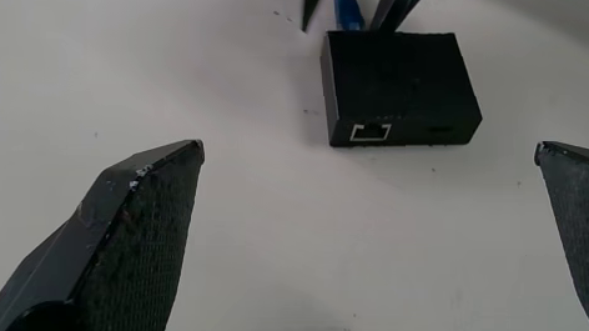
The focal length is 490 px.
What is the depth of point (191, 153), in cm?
9.9
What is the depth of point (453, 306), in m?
0.150
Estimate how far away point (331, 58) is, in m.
0.186
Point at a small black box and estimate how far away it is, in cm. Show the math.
Position in the image: (396, 88)
Edge pixels: (399, 32), (402, 145)
Apparent size = sqrt((402 - 399)^2 + (145 - 32)^2) = 113 px
Actual size ≈ 4.5 cm
Distance from the camera = focal length * actual size / apparent size = 490 * 4.5 / 113 = 19.5 cm
